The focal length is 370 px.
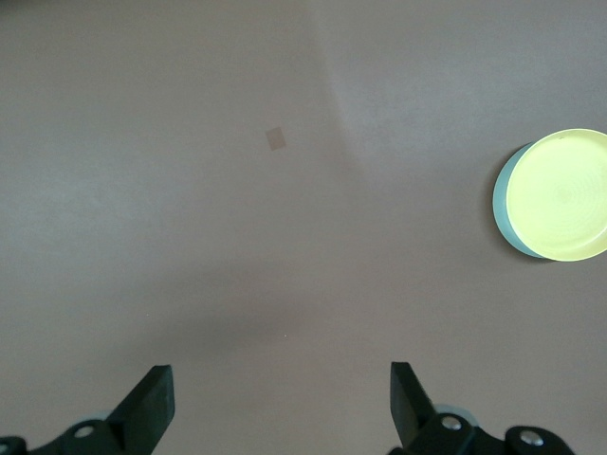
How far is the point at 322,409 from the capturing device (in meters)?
0.595

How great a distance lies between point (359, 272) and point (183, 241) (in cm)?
27.6

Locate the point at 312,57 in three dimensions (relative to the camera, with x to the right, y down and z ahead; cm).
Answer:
(0.9, -25.1, 52.7)

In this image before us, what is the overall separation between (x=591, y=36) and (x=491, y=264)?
0.349 meters

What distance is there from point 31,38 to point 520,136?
72.7 cm

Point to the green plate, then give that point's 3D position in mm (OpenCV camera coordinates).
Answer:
(565,196), at (379, -51, 533)

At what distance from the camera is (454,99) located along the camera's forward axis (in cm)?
52.9

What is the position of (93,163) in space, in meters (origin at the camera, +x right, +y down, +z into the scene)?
(-0.323, -0.103, 0.554)

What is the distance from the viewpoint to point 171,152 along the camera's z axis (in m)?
0.549

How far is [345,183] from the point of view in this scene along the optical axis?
54.9 cm

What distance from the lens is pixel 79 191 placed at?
0.560 m

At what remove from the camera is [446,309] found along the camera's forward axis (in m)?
0.569

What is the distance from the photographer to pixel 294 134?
54.1 centimetres

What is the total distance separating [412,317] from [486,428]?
228mm

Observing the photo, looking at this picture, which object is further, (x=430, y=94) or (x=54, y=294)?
(x=54, y=294)

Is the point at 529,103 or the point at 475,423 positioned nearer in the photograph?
the point at 529,103

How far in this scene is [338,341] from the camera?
58.0cm
